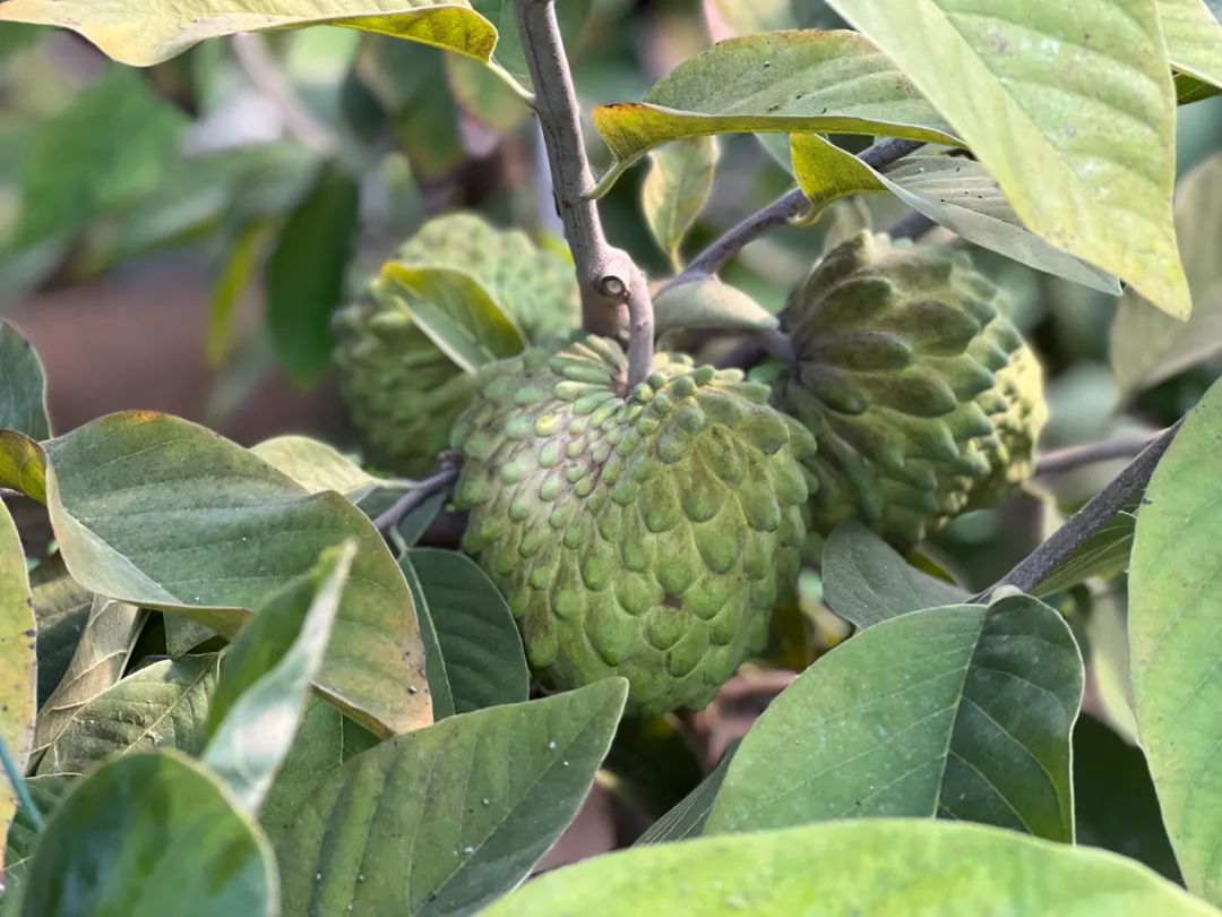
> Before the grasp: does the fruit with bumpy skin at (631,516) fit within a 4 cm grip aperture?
nope
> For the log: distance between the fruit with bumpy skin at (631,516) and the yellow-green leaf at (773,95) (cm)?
10.5 cm
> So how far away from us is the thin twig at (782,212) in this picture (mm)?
464 mm
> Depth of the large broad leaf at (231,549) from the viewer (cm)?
38.6 cm
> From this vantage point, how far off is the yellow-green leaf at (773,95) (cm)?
39.0 cm
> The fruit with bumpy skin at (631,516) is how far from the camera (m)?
0.440 m
